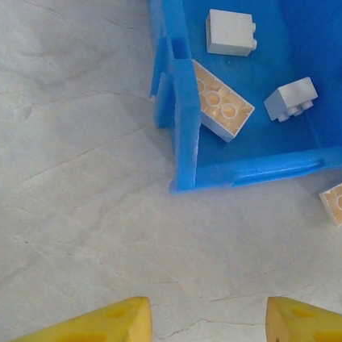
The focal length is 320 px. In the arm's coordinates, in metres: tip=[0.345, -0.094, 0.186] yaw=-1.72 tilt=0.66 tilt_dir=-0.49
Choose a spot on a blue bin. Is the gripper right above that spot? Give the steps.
Blue bin: pixel (182, 121)
Spot straight below the gripper: (155, 272)
Error right in the picture ≈ 0.002 m
Error up in the picture ≈ 0.083 m
Picture right, in the arm's axes = (cos(yaw), sin(yaw)) = (cos(-1.72), sin(-1.72)) = (-0.149, -0.989)
Picture up, in the arm's axes = (-sin(yaw), cos(yaw)) = (0.989, -0.149)
Move = error right · picture right + error up · picture up = 0.002 · (-0.149, -0.989) + 0.083 · (0.989, -0.149) = (0.082, -0.014) m
New position = tip + move = (0.345, -0.094) + (0.082, -0.014) = (0.427, -0.108) m
Length of the move = √(0.082² + (-0.014)²) = 0.083 m
Lined up (within 0.02 m)? 0.083 ≥ 0.02, so no
